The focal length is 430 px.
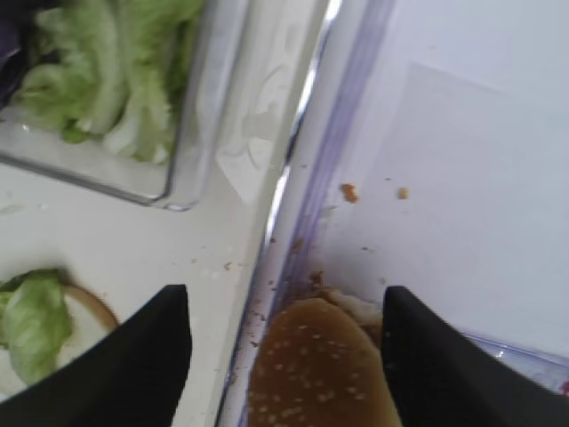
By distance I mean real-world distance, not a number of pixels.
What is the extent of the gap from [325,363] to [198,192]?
111 millimetres

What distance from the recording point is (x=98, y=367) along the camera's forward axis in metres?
0.078

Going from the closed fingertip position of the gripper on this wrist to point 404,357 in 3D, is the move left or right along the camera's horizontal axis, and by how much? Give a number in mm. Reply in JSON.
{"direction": "right", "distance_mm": 27}

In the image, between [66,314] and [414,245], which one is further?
[66,314]

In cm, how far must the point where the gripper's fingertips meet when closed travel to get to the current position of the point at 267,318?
13.6

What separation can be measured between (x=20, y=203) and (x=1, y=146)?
3.2cm

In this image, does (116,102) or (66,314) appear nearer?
(116,102)

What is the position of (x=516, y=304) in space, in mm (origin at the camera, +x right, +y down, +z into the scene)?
(120, 55, 228)

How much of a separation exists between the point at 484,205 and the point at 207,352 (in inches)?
6.96

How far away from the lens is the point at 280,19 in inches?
7.71

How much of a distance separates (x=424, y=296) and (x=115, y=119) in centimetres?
17.8

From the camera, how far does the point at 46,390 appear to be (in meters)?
0.071

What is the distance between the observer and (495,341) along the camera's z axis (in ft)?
0.777

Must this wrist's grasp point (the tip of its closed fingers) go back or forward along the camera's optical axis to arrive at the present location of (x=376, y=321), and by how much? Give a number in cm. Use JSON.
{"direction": "forward", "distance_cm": 6.4}

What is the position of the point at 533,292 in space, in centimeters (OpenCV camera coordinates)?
(12.7, 4.7, 22.5)

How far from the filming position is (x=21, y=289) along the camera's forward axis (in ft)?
0.760

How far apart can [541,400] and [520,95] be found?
16.3 centimetres

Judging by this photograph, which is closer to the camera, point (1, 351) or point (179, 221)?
point (179, 221)

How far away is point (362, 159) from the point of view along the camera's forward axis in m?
0.213

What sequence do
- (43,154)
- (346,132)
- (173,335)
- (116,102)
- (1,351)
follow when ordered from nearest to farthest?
(173,335)
(116,102)
(346,132)
(43,154)
(1,351)

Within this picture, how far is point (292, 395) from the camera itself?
0.167m

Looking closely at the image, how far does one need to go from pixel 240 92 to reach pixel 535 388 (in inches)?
6.78

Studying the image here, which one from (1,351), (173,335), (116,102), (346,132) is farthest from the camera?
(1,351)

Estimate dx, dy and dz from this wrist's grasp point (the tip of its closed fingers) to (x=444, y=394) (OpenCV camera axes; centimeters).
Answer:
(2.8, 0.2, -4.1)

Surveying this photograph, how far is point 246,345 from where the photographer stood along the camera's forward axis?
0.259 metres

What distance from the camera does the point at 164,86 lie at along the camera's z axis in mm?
173

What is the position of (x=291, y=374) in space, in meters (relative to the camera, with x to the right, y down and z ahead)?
(0.002, 0.068, 0.170)
